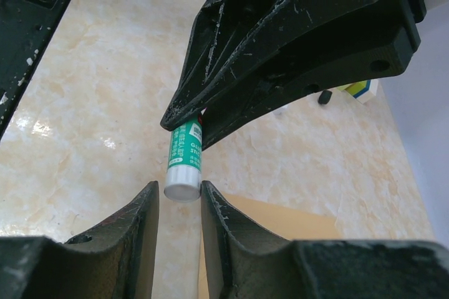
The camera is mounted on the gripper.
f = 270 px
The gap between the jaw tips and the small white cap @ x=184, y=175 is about 0.014 m.
